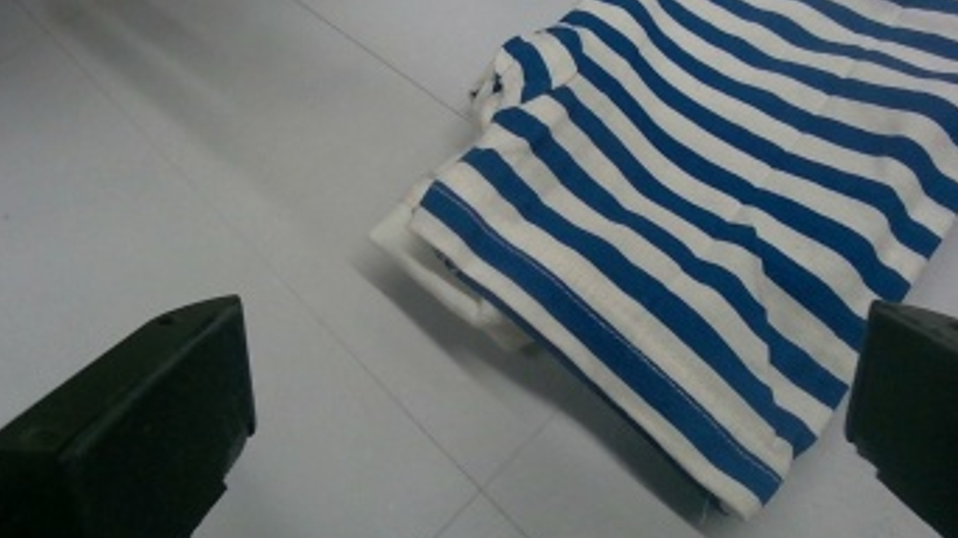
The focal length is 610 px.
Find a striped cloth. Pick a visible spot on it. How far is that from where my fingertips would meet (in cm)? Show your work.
Where the fingertips would meet: pixel (537, 315), depth ≈ 11.2 cm
Striped cloth: pixel (752, 121), depth ≈ 20.2 cm
Forward = object depth - fingertip depth = 20.2 - 11.2 = 9.0 cm
Right of the fingertips ≈ 7.9 cm
Down from the fingertips ≈ -5.9 cm
Total distance = sqrt(forward^2 + right^2 + down^2) = sqrt(9.0^2 + 7.9^2 + (-5.9)^2) = 13.3 cm
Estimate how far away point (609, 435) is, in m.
0.174
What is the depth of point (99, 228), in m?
0.232
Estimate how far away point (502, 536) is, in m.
0.164
